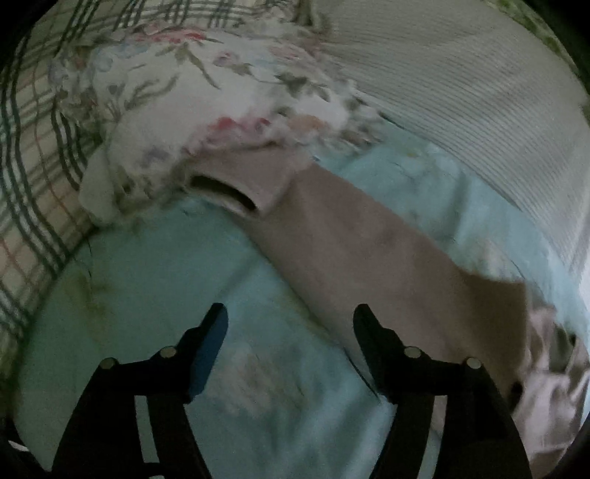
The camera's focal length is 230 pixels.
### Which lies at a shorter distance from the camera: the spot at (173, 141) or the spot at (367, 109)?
spot at (173, 141)

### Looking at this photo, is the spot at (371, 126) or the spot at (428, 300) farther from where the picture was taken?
spot at (371, 126)

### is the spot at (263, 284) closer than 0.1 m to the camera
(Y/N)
N

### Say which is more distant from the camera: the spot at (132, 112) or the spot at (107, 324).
spot at (132, 112)

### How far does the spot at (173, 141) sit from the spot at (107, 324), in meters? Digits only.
0.193

